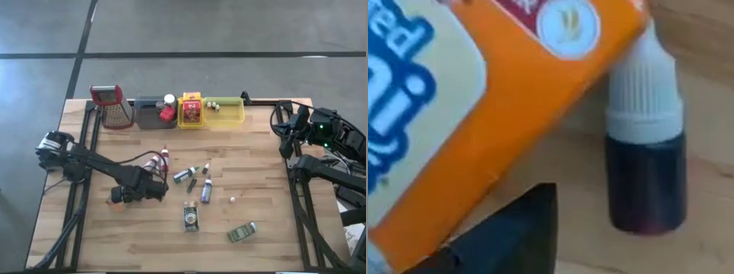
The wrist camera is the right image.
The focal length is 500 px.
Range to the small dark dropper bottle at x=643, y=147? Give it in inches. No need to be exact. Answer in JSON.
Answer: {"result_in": 4}
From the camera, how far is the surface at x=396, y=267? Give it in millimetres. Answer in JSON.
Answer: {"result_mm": 96}
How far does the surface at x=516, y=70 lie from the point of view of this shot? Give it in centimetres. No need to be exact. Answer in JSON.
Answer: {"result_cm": 8}
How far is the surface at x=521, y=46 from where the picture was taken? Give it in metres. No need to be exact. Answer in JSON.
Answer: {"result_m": 0.08}
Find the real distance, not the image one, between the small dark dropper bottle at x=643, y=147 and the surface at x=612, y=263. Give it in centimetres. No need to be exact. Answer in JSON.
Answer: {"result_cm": 5}
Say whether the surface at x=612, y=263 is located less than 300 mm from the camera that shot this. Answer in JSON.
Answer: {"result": true}
